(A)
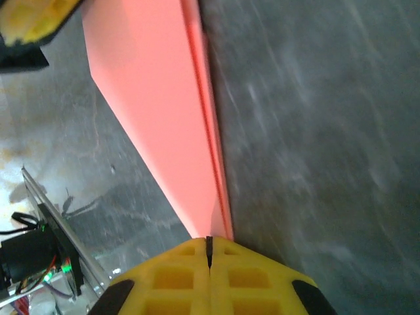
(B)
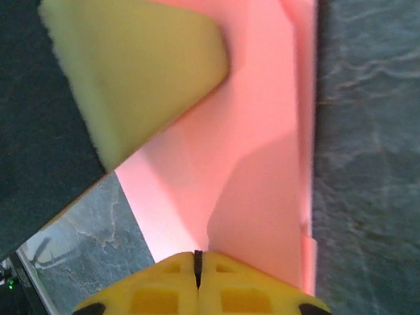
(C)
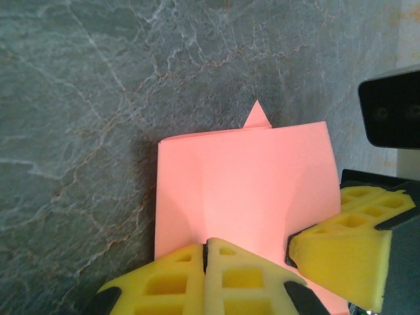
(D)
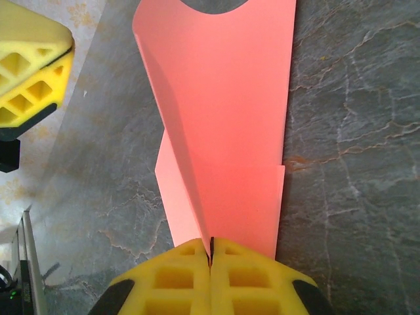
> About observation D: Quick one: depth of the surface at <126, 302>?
About 0.056 m.
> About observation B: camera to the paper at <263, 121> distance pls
About 0.073 m.
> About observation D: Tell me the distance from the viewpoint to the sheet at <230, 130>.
About 0.115 m.
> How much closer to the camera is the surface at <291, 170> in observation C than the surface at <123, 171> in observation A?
0.033 m.
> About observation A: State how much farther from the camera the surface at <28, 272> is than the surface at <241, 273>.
About 0.268 m.
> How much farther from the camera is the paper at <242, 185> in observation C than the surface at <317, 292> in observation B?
0.027 m.
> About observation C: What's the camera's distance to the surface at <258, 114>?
About 0.119 m.
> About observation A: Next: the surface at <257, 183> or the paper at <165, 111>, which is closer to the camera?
The surface at <257, 183>.
